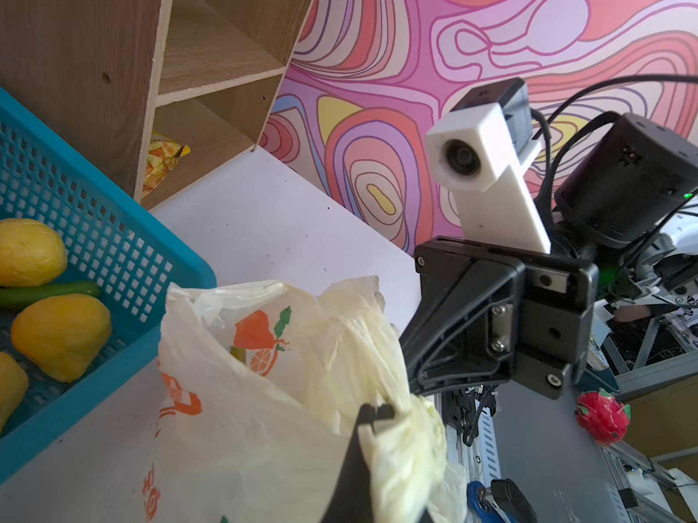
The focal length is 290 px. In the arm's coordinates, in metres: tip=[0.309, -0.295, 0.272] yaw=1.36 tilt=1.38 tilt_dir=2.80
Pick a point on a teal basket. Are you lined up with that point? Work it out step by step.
Teal basket: pixel (44, 182)
Going straight down, the gripper lands at: (371, 426)
Error right in the picture: about -0.236 m
Error up in the picture: about 0.210 m
Picture right, in the arm's axes = (cos(yaw), sin(yaw)) = (cos(1.36), sin(1.36)) = (0.209, 0.978)
Picture up, in the arm's axes = (-sin(yaw), cos(yaw)) = (-0.978, 0.209)
Move = error right * picture right + error up * picture up = -0.236 * (0.209, 0.978) + 0.210 * (-0.978, 0.209) = (-0.255, -0.187) m
New position = tip + move = (0.309, -0.295) + (-0.255, -0.187) = (0.054, -0.482) m
Distance to move = sqrt((-0.255)^2 + (-0.187)^2) = 0.316 m
Lined up (within 0.02 m)? 0.316 >= 0.02, so no
